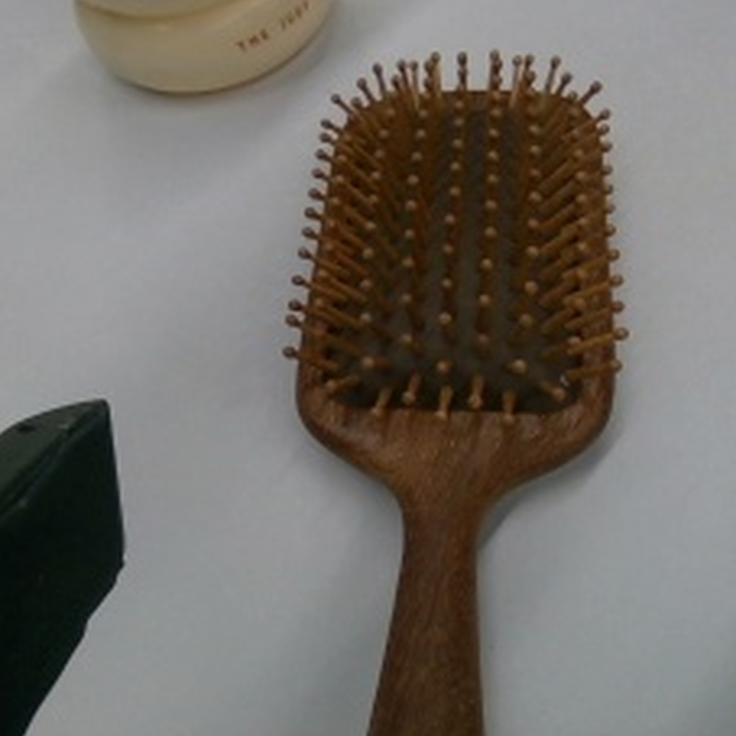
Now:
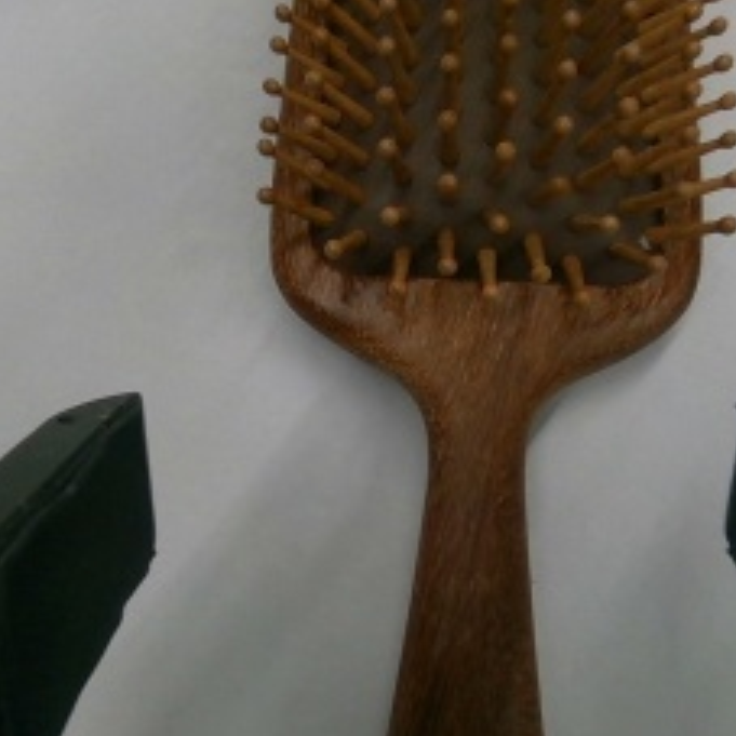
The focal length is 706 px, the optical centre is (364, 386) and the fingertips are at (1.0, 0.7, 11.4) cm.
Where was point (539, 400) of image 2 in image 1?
[488, 498]
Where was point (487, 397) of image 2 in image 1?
[445, 494]
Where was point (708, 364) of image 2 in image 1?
[634, 476]
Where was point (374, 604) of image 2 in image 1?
[361, 660]
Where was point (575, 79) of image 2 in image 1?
[500, 269]
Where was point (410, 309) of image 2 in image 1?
[391, 431]
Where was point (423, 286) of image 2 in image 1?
[401, 415]
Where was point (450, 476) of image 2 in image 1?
[416, 553]
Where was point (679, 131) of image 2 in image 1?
[575, 304]
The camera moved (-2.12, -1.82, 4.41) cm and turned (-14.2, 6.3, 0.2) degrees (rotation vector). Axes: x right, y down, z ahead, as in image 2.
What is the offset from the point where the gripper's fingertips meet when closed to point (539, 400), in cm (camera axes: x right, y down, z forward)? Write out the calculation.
Same point in image 1: (488, 498)
Lens distortion: small
With the camera's turn undone = (488, 498) rotated by (14.2, -6.3, -0.2) degrees = (408, 321)
Parallax in x = 408 - 539 = -131 px
Pixels from centre = 408 - 364 = 44 px
Depth = (focal length × move right - pixels from centre × move ahead) / parallax = (706 × (-2.12) - 44 × 4.41) / (-131) = (-1496.72 - 194.04) / (-131) = -1690.76 / (-131) = 12.9 cm
Right of the camera = (x - centre x) × depth / focal length = (539 - 364) × 12.9 / 706 = 3.2 cm
Down from the camera = (y - centre y) × depth / focal length = (400 - 386) × 12.9 / 706 = 0.3 cm
From the fingertips = (right, down, depth) - fingertips = (3.2, 0.3, 12.9) - (1.0, 0.7, 11.4) = (2.2, -0.4, 1.5) cm
Would the fingertips close on that exact spot? no
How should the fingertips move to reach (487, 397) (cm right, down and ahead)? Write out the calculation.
Same point in image 1: (445, 494)
Lens distortion: small
With the camera's turn undone = (445, 494) rotated by (14.2, -6.3, -0.2) degrees = (366, 318)
Parallax in x = 366 - 487 = -121 px
Pixels from centre = 366 - 364 = 2 px
Depth = (focal length × move right - pixels from centre × move ahead) / parallax = (706 × (-2.12) - 2 × 4.41) / (-121) = (-1496.72 - 8.82) / (-121) = -1505.54 / (-121) = 12.4 cm
Right of the camera = (x - centre x) × depth / focal length = (487 - 364) × 12.4 / 706 = 2.2 cm
Down from the camera = (y - centre y) × depth / focal length = (397 - 386) × 12.4 / 706 = 0.2 cm
From the fingertips = (right, down, depth) - fingertips = (2.2, 0.2, 12.4) - (1.0, 0.7, 11.4) = (1.2, -0.5, 1.0) cm
Would the fingertips close on that exact spot? maybe
